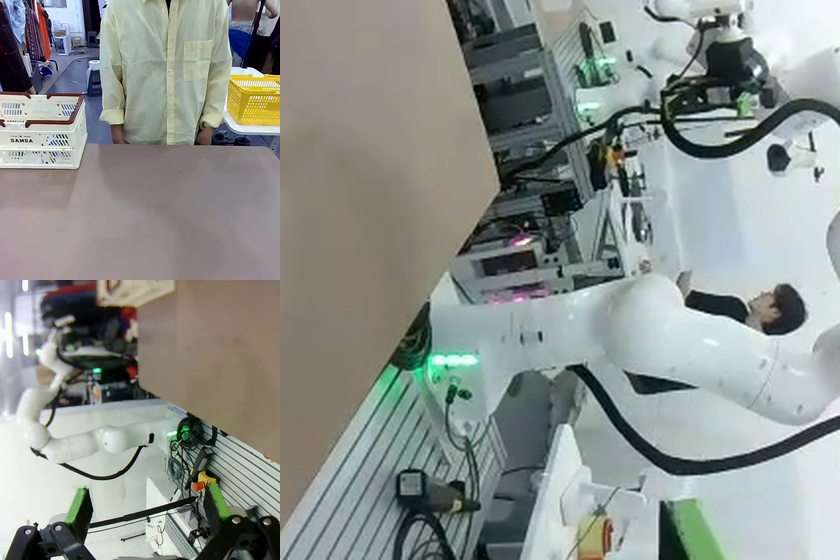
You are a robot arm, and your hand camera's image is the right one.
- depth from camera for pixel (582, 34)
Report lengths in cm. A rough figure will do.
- ~267 cm
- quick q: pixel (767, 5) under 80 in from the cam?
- no
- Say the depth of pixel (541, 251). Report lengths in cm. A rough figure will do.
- ~271 cm
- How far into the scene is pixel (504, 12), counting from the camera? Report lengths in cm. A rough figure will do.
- ~304 cm
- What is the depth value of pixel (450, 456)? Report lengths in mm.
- ~1059 mm
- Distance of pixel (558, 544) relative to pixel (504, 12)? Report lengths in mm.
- ~2477 mm
